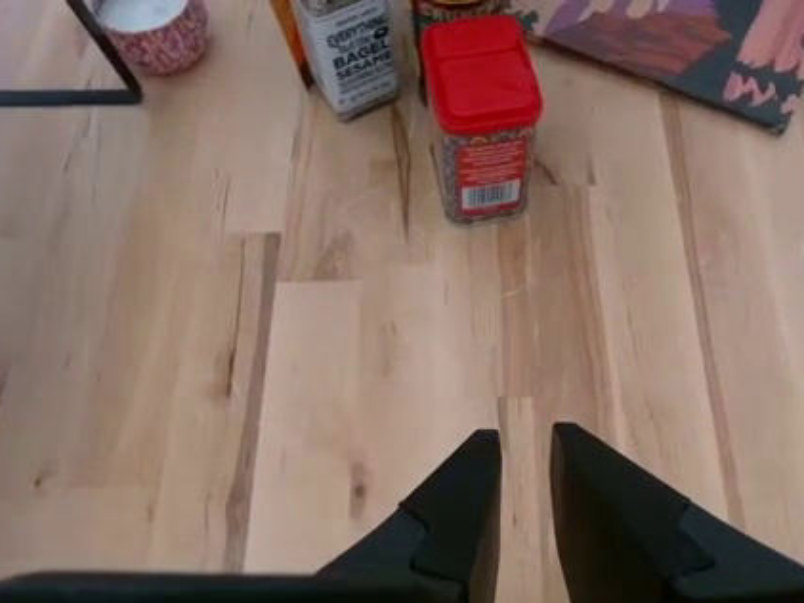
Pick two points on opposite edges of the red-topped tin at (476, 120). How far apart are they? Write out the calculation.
Actual size ≈ 4.7 cm
Opposite edges: (437, 126), (541, 111)
Size in the image = √((541 − 437)² + (126 − 111)²) = 105 px
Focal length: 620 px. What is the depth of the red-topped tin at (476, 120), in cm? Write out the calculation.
Distance = focal length × actual size ÷ size in the image = 620 × 4.7 ÷ 105 = 27.8 cm
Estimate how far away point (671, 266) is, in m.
0.336
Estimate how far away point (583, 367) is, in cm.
31.4
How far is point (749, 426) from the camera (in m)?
0.302
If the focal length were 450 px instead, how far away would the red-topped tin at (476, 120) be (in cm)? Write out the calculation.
Distance = focal length × actual size ÷ size in the image = 450 × 4.7 ÷ 105 = 20.1 cm
